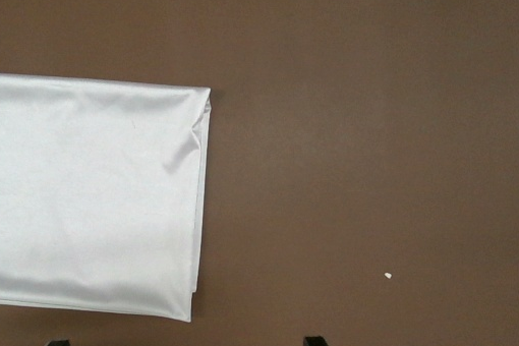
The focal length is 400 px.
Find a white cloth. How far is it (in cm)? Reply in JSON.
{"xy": [44, 192], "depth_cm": 59.8}
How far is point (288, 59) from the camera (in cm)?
58.9
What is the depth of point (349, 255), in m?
0.601
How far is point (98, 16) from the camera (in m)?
0.589
